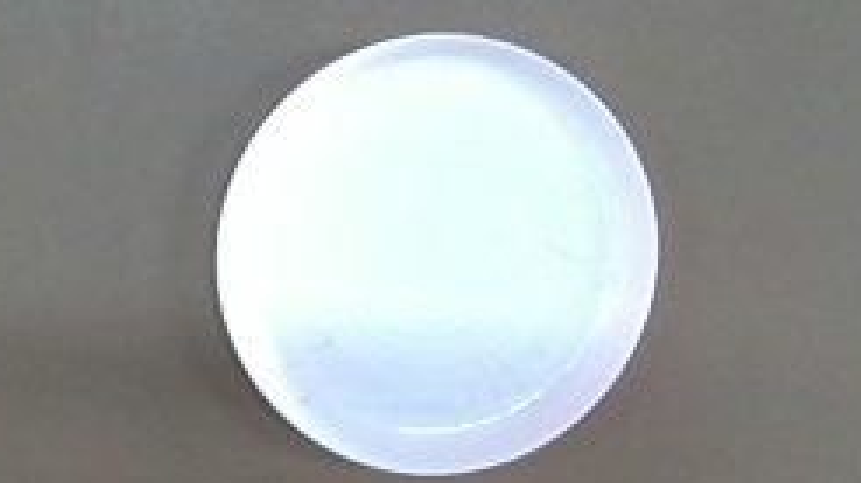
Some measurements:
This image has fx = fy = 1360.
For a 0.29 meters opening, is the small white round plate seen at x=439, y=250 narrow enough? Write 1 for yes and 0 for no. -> 1
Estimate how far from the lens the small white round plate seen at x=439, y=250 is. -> It's 57.9 centimeters away.
